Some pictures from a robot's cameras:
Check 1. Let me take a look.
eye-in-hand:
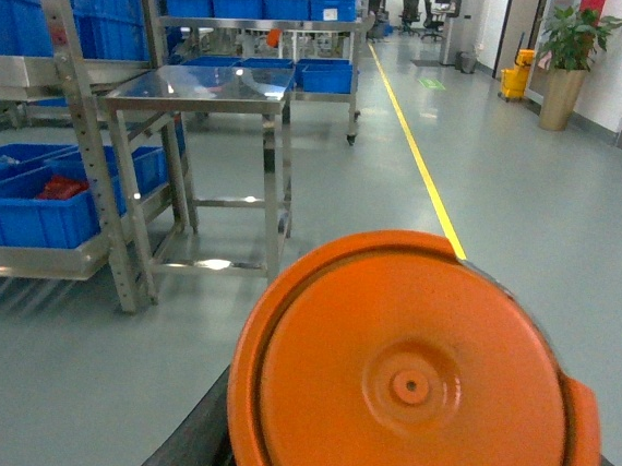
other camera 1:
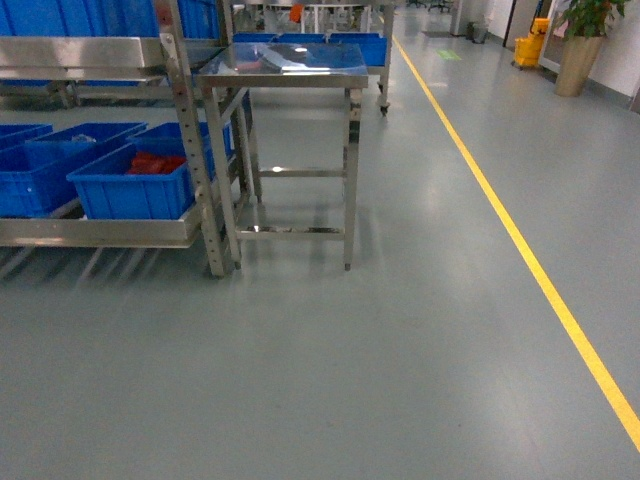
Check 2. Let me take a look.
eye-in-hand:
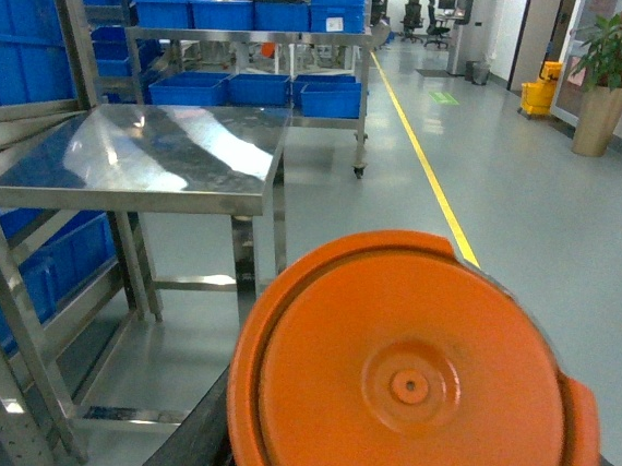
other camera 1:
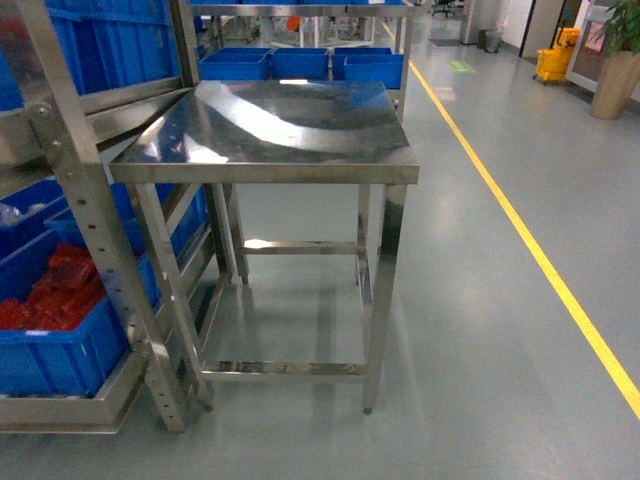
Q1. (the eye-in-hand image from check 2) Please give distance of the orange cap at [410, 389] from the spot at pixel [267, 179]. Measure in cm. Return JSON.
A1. {"estimate_cm": 74.8}

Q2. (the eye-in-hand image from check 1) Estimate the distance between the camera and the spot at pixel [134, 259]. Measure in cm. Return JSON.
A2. {"estimate_cm": 196.1}

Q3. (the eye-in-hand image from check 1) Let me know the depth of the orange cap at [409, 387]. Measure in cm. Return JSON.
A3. {"estimate_cm": 6.9}

